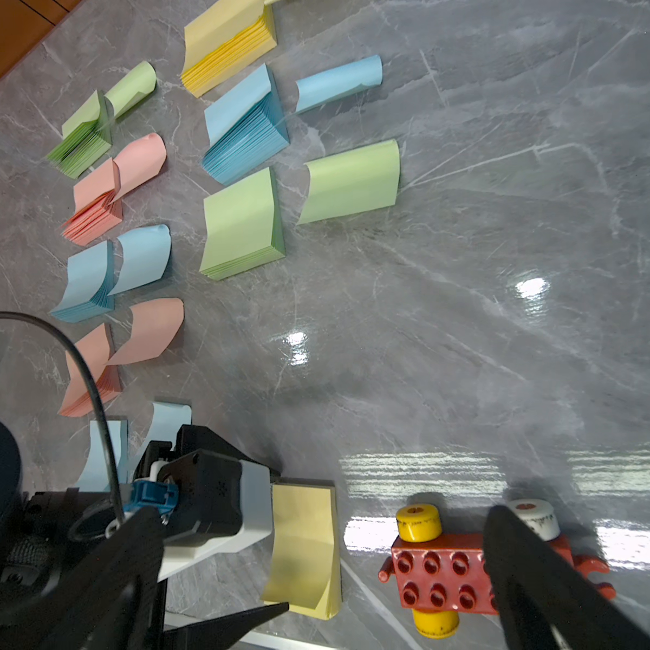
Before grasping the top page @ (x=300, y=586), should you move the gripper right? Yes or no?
no
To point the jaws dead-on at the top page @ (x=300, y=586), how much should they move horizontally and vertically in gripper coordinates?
Shift 0.017 meters to the left and 0.185 meters down.
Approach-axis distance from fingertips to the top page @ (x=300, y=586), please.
Close to 0.088 meters.
